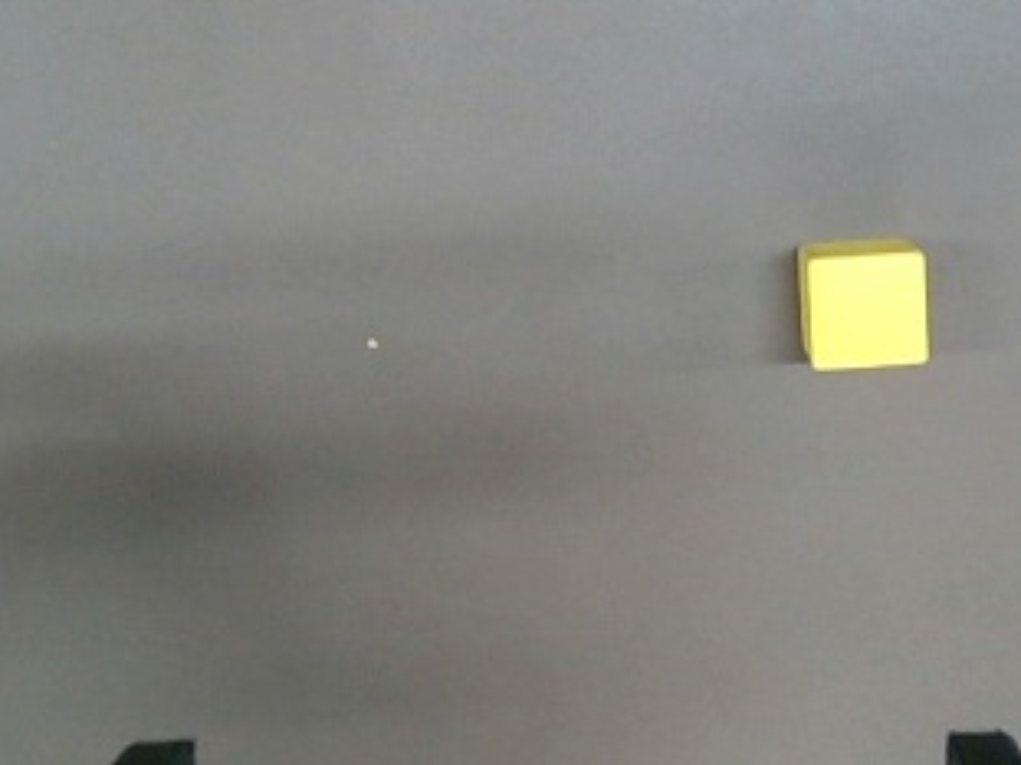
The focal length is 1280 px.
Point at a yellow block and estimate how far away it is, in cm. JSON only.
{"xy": [865, 290], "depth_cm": 54.3}
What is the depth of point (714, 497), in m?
0.608
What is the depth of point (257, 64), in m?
0.575
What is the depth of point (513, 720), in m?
0.631
